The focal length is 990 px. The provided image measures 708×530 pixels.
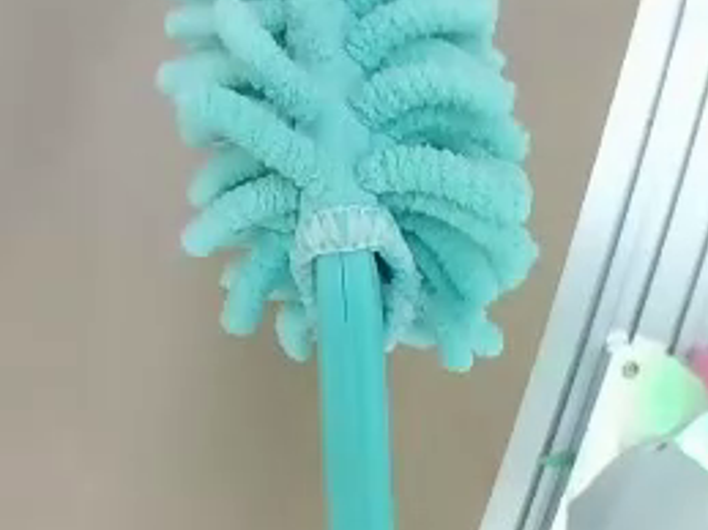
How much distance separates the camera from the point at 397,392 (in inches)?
17.87

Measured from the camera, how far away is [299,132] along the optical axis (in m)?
0.142

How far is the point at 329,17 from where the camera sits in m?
0.146

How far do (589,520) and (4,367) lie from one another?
1.216 feet

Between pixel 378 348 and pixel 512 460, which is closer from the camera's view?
pixel 378 348

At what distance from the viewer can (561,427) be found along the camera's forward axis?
609 millimetres

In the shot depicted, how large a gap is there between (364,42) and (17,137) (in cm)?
30.8

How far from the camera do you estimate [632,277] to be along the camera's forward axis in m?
0.597

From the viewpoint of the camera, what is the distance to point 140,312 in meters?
0.435

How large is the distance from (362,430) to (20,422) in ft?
1.123

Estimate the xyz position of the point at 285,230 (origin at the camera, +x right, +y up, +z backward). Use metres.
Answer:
(-0.010, 0.005, -0.146)

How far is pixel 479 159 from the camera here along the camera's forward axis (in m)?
0.149

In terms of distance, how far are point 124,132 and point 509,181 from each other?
30.0 cm

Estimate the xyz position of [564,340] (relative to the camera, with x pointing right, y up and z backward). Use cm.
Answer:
(12.9, -4.4, -59.8)

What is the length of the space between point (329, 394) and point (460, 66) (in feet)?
0.171

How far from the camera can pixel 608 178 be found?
23.08 inches

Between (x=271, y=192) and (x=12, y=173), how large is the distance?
0.307m

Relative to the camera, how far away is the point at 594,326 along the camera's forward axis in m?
0.599

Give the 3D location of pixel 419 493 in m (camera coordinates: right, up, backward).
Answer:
(0.032, -0.108, -0.464)
